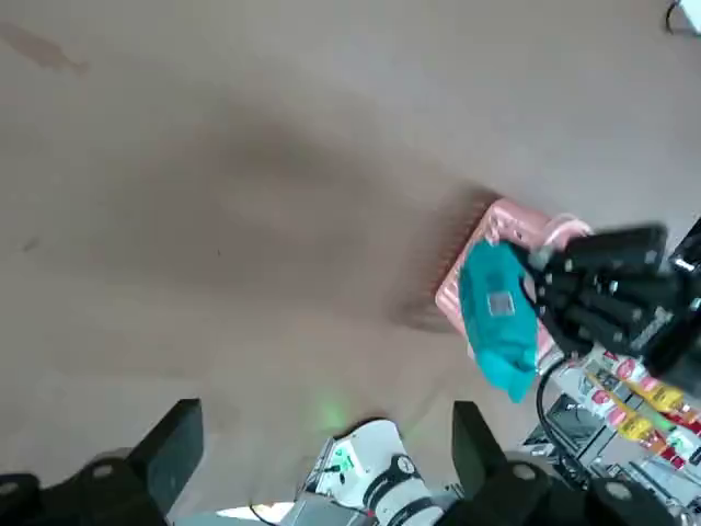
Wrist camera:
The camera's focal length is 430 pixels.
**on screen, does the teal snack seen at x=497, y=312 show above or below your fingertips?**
above

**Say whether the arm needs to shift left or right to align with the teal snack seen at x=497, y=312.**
right

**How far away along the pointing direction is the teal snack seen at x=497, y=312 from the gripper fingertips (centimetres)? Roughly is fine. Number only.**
25

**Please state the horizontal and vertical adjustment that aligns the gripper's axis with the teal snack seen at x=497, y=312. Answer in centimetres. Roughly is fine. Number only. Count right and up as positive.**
[14, -2]

